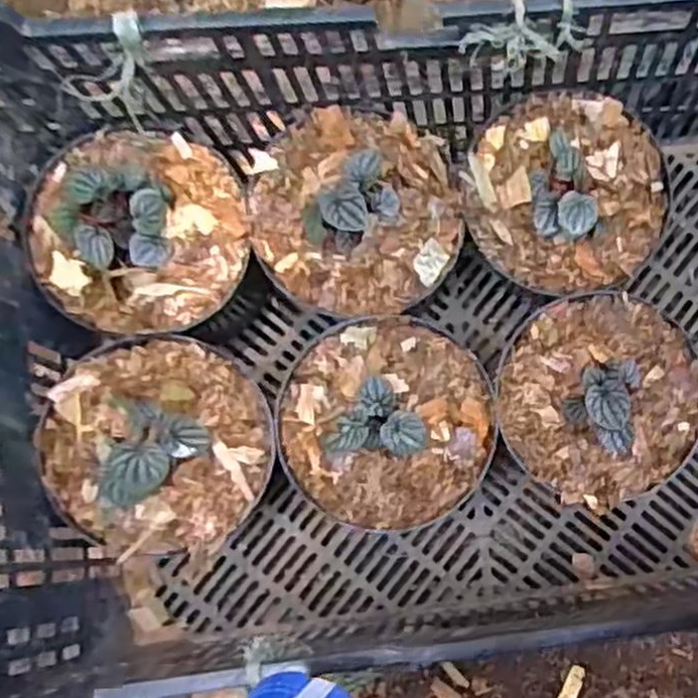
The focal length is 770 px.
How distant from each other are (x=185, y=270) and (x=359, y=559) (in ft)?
0.816

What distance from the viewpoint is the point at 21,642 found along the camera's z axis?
0.504 metres

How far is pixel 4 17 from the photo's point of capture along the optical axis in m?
0.509

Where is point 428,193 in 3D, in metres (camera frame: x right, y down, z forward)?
(0.062, -0.103, 0.563)

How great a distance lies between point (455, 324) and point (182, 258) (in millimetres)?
208

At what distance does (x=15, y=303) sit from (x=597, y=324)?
380 millimetres

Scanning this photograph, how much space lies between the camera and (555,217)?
0.527 metres

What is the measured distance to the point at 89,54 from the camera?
0.535 meters

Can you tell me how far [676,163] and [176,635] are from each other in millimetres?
560

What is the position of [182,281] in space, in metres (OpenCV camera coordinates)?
(-0.101, -0.039, 0.579)

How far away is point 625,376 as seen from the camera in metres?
0.492

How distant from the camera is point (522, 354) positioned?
0.530 metres

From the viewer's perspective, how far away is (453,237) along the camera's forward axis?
55.9cm

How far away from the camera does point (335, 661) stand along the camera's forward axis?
0.416 m

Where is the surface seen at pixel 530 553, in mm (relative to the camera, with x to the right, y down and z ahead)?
(148, 168, 601)

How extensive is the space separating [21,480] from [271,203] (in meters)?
0.239

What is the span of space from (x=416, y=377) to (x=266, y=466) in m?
0.119

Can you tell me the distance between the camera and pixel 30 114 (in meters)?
0.601
